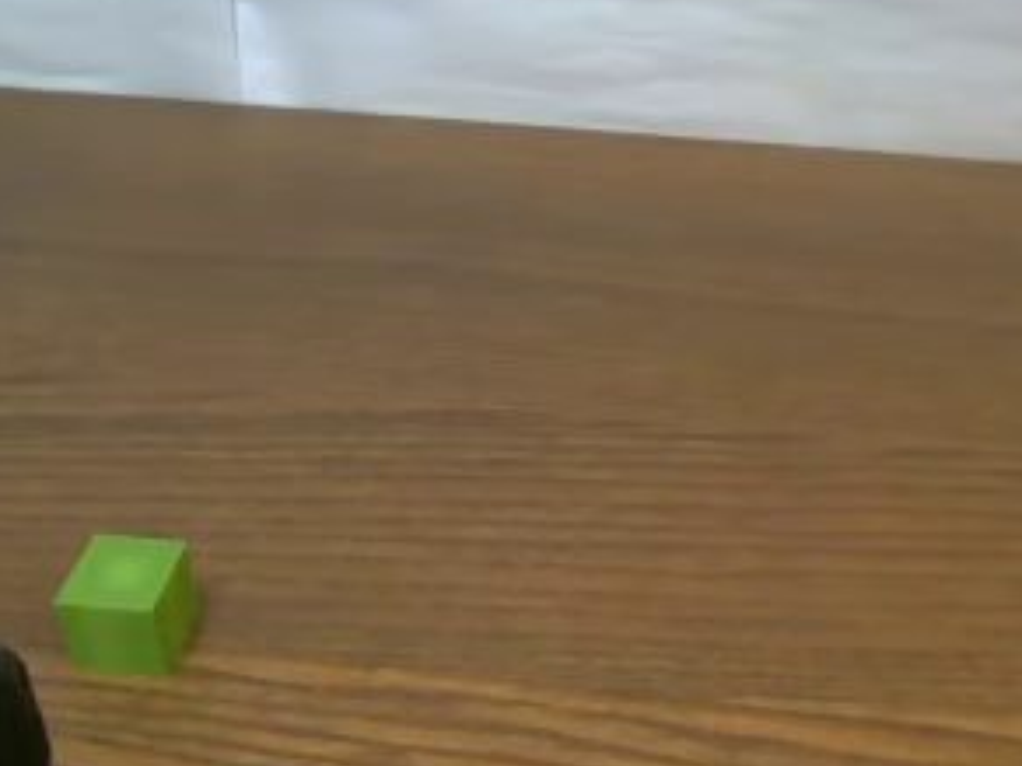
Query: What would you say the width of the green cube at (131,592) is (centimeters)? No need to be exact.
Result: Probably around 4 cm.
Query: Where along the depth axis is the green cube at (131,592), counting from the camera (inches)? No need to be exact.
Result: Roughly 12 in from the viewpoint.
